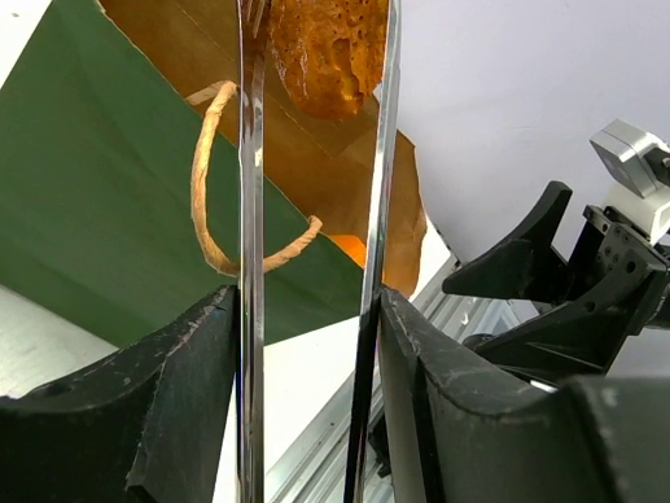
* **lens-to-point [397, 279] distance (millimeters):** 276
* **larger camera distance point [8, 254] or point [554, 95]:** point [554, 95]
* **distance point [397, 279] to point [657, 326] (millimeters):** 208
* **point [171, 381] depth (millimeters):** 89
* **far object point [185, 362] vs point [657, 326]:** point [657, 326]
* **dist point [554, 95] to point [185, 362] (millimeters):** 686
* **3D dist point [8, 254] to point [485, 162] (millimeters):** 623
